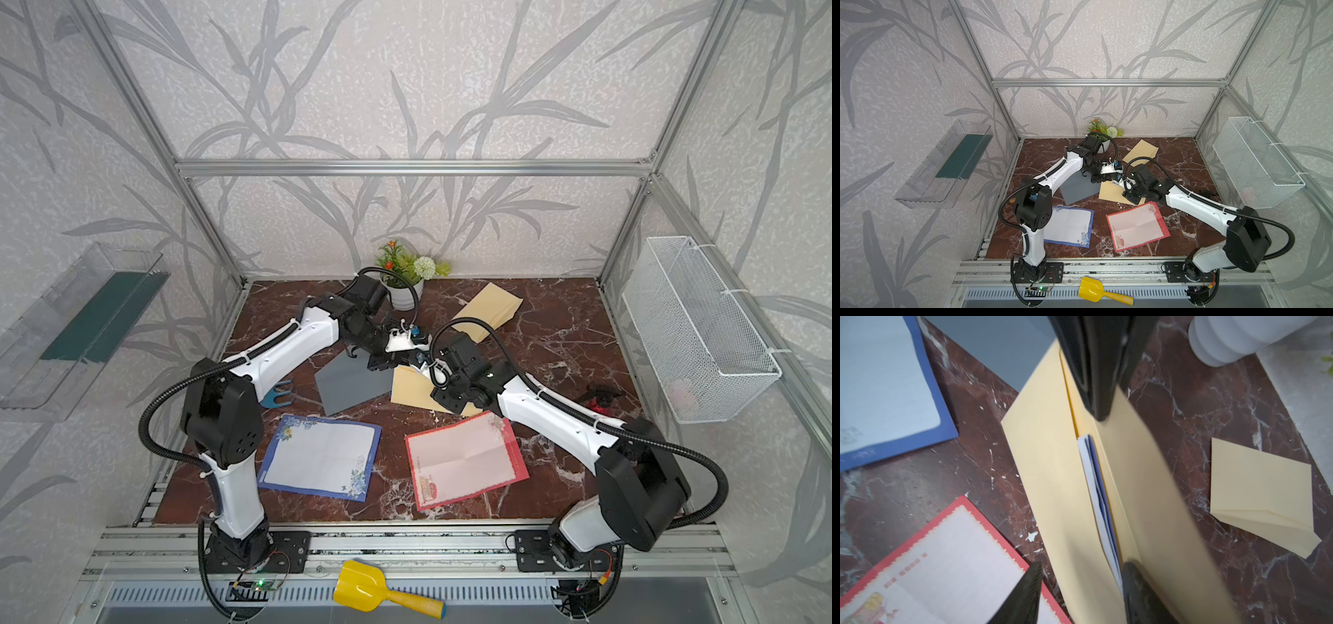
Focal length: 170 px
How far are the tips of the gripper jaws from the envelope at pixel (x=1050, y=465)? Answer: Around 0.07 metres to the envelope at pixel (x=1050, y=465).
